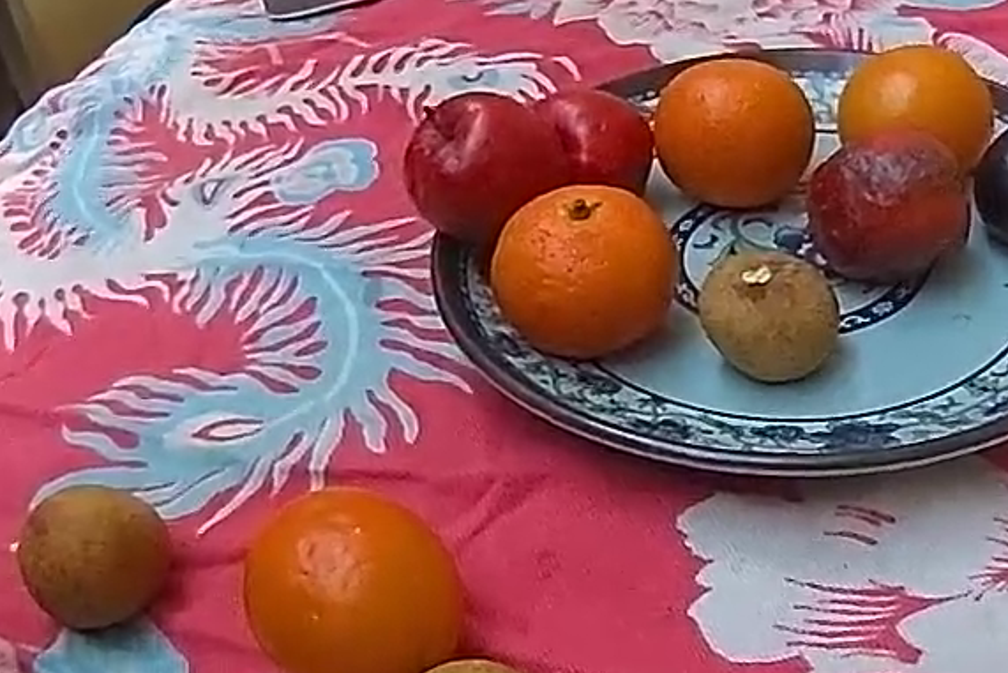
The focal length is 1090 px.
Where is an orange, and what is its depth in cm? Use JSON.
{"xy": [348, 573], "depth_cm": 15.0}
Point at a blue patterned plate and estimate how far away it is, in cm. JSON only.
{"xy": [947, 366], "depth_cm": 19.1}
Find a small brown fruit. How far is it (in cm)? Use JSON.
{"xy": [94, 548], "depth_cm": 17.0}
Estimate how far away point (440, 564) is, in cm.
15.6
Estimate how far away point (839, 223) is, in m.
0.20
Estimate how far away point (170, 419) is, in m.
0.22
